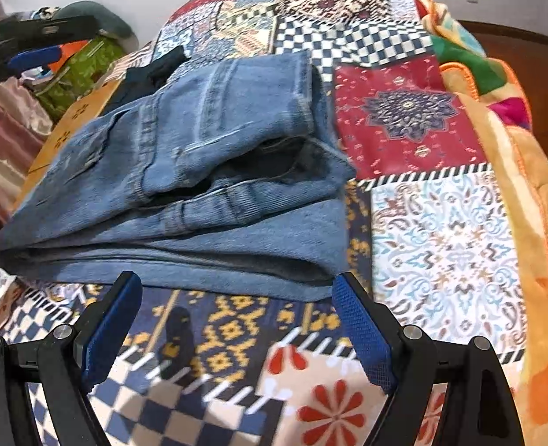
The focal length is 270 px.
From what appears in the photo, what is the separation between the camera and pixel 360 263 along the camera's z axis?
0.605ft

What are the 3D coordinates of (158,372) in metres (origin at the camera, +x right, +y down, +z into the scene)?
(-0.054, 0.075, 0.111)

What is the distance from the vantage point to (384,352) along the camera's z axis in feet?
0.23

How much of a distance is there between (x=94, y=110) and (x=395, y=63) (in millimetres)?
823

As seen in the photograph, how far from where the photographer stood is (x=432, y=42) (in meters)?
0.26

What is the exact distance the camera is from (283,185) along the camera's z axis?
0.14 meters

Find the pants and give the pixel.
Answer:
(200, 178)

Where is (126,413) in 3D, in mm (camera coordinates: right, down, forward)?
(-67, 96, 94)

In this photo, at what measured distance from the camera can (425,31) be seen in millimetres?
278

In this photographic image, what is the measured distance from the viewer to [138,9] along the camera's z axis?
1136 mm

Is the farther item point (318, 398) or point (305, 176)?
point (305, 176)

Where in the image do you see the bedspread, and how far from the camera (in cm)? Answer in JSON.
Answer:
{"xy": [442, 222], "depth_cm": 19.2}

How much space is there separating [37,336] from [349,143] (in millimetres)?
333

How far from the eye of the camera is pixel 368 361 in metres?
0.08

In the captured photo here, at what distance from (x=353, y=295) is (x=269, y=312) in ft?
0.19

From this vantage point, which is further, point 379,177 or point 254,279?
point 379,177

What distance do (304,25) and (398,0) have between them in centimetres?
18.2

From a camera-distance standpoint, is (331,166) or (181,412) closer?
(181,412)

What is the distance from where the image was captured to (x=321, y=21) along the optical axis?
355 mm
